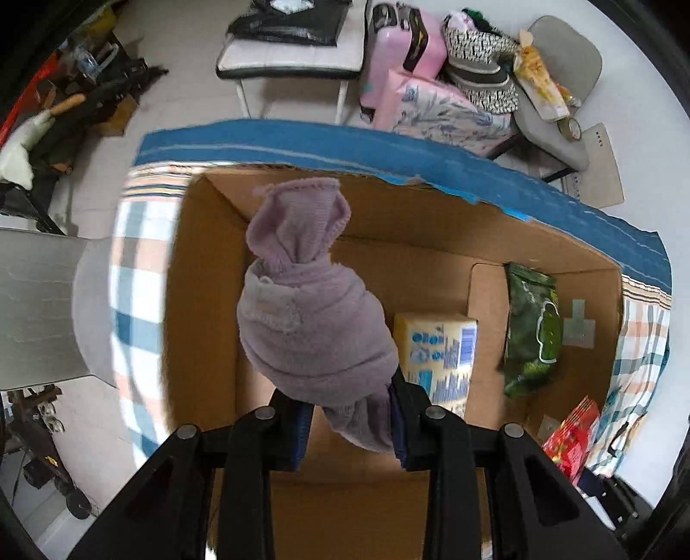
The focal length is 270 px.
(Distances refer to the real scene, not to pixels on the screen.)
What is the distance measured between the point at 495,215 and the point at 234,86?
1370 millimetres

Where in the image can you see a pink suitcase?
(401, 56)

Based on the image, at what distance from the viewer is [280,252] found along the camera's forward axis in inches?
3.03

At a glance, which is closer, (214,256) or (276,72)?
(214,256)

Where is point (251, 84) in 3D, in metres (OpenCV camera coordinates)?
(-0.452, -0.981, 0.896)

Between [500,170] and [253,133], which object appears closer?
[253,133]

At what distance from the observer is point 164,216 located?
0.196 m

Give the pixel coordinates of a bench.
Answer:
[293,60]

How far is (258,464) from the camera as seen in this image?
54 millimetres

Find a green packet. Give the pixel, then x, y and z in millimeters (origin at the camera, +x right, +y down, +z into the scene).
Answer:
[533,332], at (171, 37, 197)

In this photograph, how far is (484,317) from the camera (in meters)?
0.234

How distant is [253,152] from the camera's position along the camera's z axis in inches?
8.11

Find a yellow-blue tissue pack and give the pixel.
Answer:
[438,353]

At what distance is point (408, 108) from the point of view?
707mm

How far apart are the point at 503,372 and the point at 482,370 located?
0.106ft

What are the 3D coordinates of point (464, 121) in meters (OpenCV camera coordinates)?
(0.412, -0.602, 0.720)

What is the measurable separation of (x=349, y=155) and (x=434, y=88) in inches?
28.31

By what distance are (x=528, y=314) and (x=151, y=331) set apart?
1.156 feet

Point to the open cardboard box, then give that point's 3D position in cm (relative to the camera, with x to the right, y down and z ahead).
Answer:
(207, 267), at (-8.0, -1.4, 13.5)

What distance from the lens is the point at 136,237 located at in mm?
193

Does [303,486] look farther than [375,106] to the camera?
No

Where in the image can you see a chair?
[573, 54]

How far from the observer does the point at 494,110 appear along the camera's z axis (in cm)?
62.9
